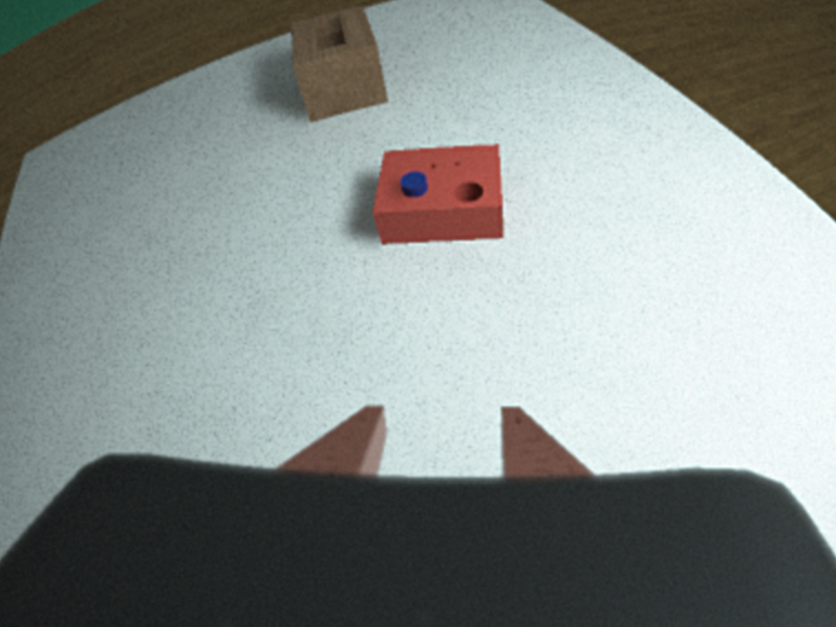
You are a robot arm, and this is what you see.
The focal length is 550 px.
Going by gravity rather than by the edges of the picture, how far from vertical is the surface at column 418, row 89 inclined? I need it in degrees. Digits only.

90

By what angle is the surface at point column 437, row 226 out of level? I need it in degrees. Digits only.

90

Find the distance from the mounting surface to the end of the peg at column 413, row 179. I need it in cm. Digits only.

1.0

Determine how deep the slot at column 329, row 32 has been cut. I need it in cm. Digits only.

2.1

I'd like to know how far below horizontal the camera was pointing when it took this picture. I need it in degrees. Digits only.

54

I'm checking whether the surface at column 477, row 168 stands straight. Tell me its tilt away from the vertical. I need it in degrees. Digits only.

90

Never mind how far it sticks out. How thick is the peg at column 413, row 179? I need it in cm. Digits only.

2.2

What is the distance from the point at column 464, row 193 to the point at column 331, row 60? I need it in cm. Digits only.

23.3

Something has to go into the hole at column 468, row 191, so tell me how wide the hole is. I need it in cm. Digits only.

2.5

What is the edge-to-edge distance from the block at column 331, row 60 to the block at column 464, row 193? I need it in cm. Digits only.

14.3

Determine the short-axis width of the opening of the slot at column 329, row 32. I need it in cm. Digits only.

3.2

